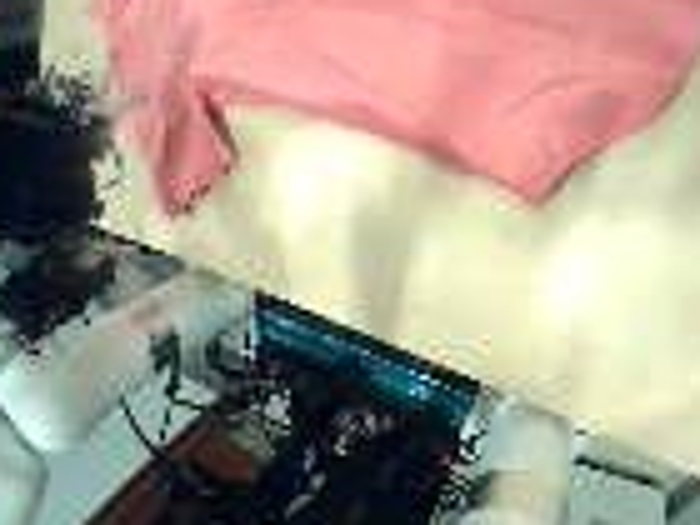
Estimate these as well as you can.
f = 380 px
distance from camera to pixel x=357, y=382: 19.1 inches
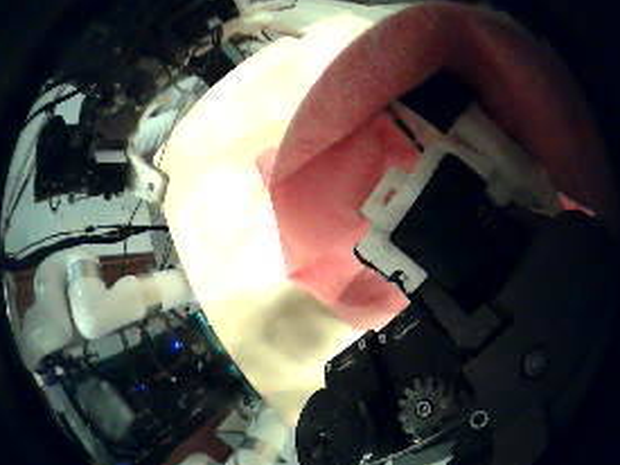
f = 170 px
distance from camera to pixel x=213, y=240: 12.5 inches
